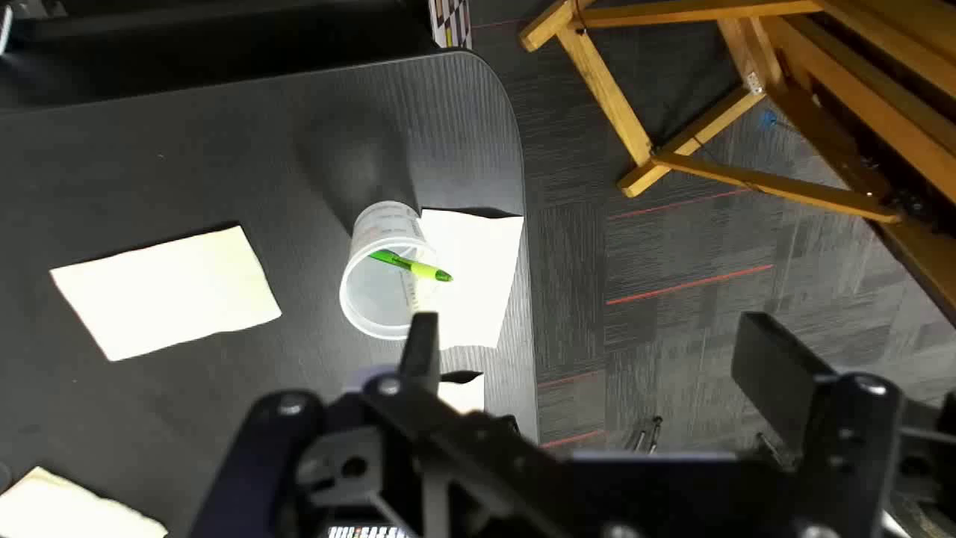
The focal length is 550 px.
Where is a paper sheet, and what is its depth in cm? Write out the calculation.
Pixel: (181, 290)
Edges: (79, 316), (262, 270)
Span in the image = √((262 - 79)² + (316 - 270)²) = 189 px
Actual span ≈ 16.8 cm
Distance from the camera = focal length · actual span / span in the image = 550 · 16.8 / 189 = 48.9 cm
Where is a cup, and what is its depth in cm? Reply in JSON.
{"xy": [383, 292], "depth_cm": 50.6}
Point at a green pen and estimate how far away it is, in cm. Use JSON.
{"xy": [423, 271], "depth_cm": 45.3}
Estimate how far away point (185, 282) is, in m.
0.51
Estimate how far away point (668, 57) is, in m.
1.46
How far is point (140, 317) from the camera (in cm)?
52.1
